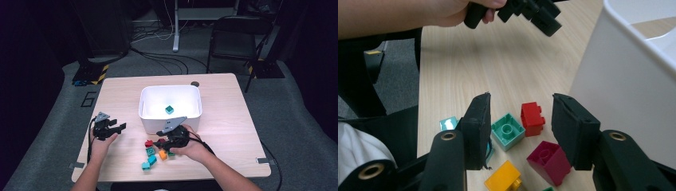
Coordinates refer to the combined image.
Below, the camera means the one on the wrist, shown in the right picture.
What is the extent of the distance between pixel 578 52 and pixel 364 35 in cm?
35.2

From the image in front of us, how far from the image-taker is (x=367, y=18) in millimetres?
234

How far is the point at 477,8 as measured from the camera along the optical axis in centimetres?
25.3

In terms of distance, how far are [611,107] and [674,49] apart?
162 millimetres

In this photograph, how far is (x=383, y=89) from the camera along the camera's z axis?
1.06 metres

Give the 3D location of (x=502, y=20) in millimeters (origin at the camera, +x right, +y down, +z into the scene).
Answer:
(-6, -108, 250)

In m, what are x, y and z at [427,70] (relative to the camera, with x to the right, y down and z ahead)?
(-0.135, -0.042, 0.296)

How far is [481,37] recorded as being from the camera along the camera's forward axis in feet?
1.15

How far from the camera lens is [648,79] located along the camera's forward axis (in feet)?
0.33

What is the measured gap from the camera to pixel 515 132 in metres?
0.21

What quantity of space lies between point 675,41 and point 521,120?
211 millimetres

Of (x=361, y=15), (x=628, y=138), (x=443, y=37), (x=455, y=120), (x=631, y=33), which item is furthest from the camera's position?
(x=443, y=37)

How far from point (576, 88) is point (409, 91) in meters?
1.09

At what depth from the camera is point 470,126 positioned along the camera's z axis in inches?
2.80

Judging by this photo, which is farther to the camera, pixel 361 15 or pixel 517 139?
pixel 361 15

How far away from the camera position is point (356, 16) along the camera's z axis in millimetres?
230

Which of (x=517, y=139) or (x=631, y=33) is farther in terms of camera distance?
(x=517, y=139)

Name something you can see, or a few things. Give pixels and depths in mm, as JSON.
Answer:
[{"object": "red brick", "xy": [531, 118], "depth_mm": 203}, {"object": "teal brick", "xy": [449, 123], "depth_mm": 200}, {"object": "magenta brick", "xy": [549, 159], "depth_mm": 174}, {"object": "green brick", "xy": [508, 131], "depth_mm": 214}, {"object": "yellow brick", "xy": [503, 179], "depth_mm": 164}]
